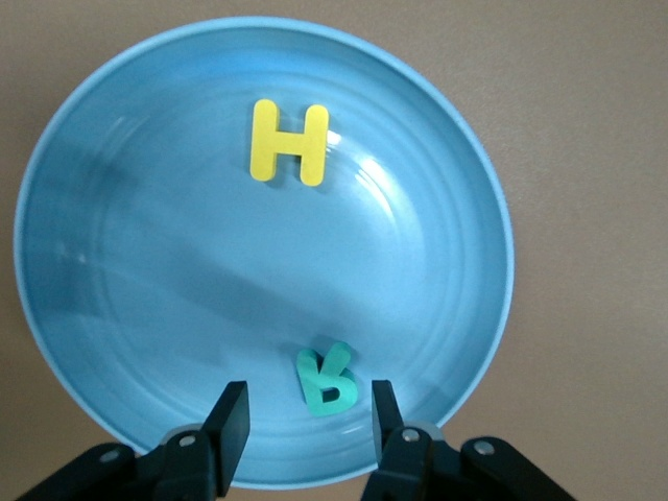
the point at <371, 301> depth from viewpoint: 0.18 meters
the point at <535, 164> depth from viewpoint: 0.17 meters
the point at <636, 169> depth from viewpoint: 0.17 meters
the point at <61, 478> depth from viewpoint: 0.10 meters
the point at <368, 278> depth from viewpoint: 0.18 meters
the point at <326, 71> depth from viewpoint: 0.15 meters
